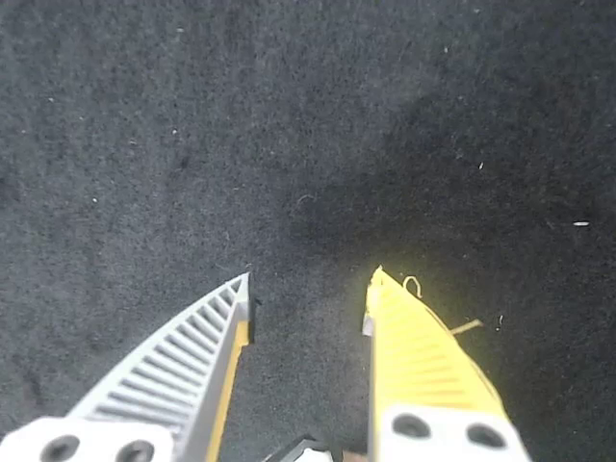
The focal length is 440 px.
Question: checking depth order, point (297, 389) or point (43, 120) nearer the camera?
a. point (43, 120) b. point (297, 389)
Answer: a.

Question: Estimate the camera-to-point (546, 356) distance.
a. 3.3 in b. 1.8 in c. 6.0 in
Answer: c.

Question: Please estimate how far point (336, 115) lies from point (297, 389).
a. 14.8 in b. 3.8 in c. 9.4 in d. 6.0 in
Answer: b.

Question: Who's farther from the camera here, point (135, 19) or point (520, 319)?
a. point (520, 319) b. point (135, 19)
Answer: a.

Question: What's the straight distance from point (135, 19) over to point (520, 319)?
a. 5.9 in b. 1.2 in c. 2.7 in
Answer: a.

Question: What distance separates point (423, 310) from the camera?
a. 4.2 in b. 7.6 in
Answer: a.

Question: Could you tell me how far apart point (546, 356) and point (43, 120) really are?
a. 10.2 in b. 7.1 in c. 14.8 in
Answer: b.

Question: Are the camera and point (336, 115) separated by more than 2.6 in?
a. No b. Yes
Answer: b.

